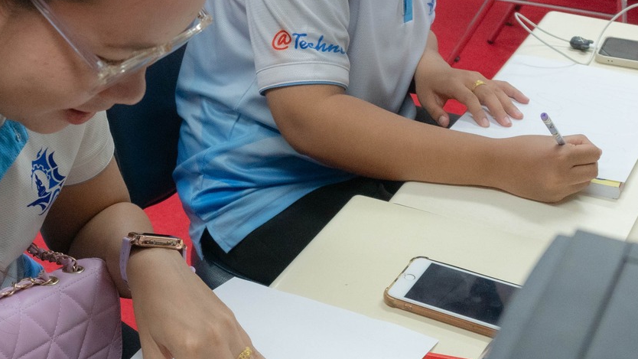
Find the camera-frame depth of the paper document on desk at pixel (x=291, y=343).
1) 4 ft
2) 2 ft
1) 4 ft
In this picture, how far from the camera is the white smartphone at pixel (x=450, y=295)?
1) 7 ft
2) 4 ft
2) 4 ft
